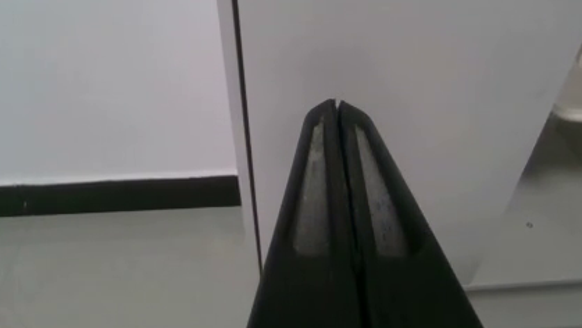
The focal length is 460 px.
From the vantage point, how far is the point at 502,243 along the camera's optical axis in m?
0.55

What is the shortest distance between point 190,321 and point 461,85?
50.1 cm

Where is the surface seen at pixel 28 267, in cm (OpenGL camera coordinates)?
(-39.5, -15.5, -69.8)

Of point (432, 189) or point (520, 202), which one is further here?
point (520, 202)

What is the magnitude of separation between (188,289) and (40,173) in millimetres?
294

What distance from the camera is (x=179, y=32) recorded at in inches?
21.78

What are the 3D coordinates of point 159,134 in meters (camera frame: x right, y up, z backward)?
(-0.192, 0.044, -0.666)

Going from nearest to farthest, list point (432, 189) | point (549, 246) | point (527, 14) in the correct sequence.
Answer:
point (527, 14) → point (432, 189) → point (549, 246)

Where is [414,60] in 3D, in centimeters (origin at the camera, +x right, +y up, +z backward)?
(7.8, 6.5, -28.1)

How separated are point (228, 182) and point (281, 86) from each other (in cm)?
46.0

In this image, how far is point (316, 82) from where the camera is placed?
11.17 inches

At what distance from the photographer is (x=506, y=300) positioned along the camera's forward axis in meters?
0.63

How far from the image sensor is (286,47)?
0.26 meters

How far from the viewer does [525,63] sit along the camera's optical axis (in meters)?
0.29

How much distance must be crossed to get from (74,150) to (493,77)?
23.62 inches

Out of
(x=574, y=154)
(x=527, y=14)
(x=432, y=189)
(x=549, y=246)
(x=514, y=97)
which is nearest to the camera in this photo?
(x=527, y=14)

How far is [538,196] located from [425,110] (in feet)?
1.26

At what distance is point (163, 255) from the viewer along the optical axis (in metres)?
0.71

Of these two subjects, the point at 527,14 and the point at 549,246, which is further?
the point at 549,246

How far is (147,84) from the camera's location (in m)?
0.60

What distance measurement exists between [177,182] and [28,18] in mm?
308

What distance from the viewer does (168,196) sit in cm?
74.4

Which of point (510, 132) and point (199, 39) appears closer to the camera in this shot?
point (510, 132)
